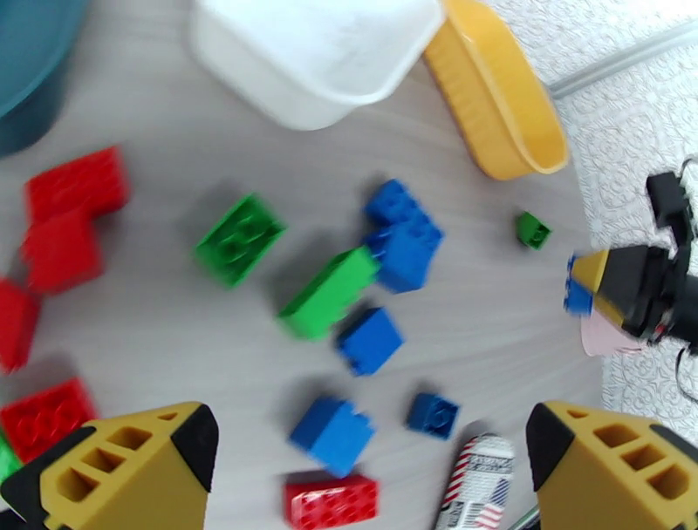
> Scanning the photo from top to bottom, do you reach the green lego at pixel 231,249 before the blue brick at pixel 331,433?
yes
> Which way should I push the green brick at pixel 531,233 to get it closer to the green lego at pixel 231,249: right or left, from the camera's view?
left
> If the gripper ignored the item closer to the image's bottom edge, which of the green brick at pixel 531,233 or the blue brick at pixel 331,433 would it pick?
the green brick
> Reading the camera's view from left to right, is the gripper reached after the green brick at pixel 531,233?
no
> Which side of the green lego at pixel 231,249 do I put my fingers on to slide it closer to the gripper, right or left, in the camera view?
left
